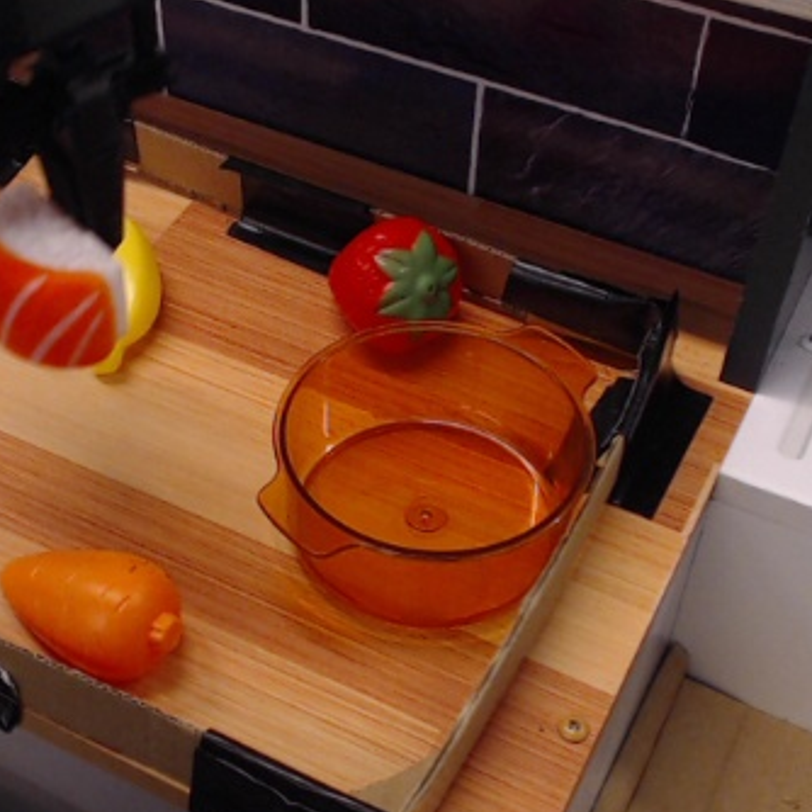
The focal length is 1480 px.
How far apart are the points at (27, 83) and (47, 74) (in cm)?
0.6
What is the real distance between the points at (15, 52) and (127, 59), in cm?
3.5
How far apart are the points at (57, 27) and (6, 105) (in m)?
0.02
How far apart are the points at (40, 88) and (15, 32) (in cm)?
2.4
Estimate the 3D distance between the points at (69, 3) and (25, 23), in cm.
1.8
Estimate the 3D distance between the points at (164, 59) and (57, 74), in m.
0.03
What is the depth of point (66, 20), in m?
0.35
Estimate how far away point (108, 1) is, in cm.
35.5
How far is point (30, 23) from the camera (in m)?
0.35
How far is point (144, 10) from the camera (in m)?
0.37
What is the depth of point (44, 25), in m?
0.35
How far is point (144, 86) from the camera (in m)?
0.38
